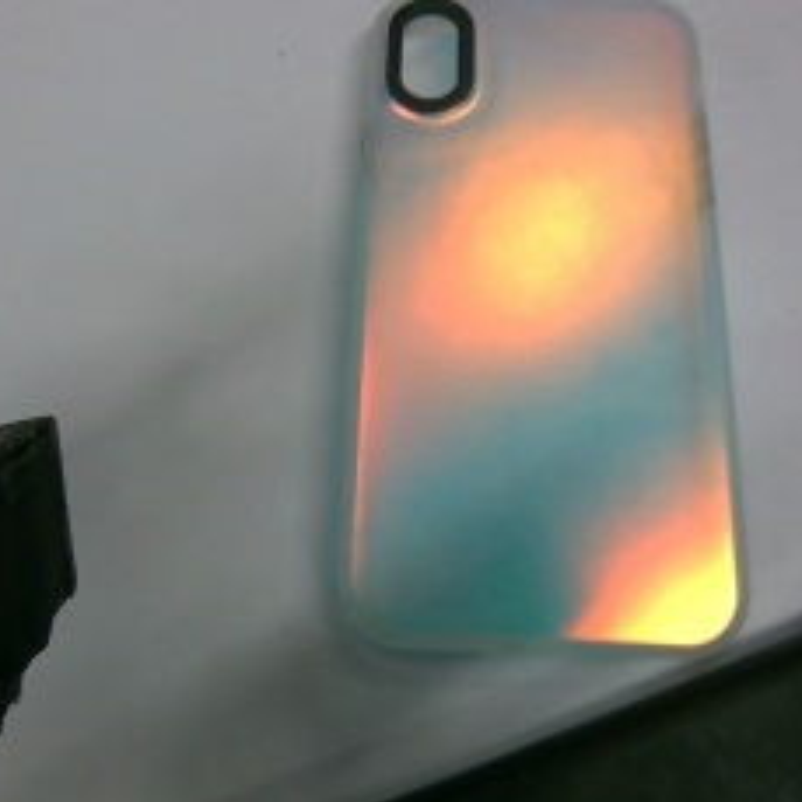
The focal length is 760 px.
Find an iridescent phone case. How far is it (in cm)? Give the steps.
Location: (544, 488)
Edge pixels: (358, 323), (723, 323)
Size in the image = 723 − 358 = 365 px
Actual size ≈ 7.6 cm
Distance from the camera = focal length × actual size ÷ size in the image = 760 × 7.6 ÷ 365 = 15.8 cm
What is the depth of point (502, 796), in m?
0.124
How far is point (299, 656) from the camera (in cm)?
14.0
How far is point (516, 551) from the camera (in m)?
0.145
